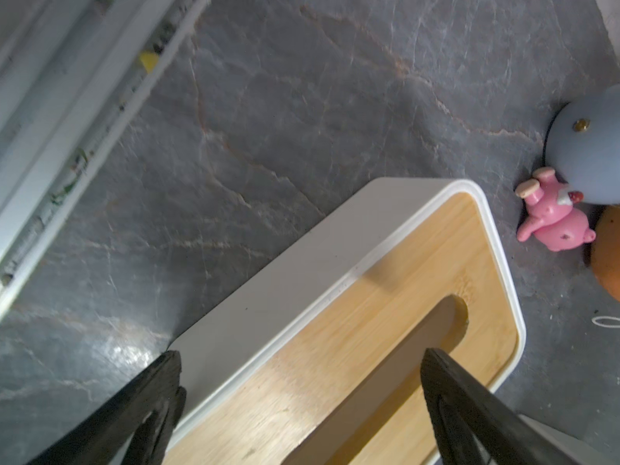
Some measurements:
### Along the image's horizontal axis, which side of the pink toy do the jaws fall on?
left

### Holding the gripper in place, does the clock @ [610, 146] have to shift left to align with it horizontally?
yes

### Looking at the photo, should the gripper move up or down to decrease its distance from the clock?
up

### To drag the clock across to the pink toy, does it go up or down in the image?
down

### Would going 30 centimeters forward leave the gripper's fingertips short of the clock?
no

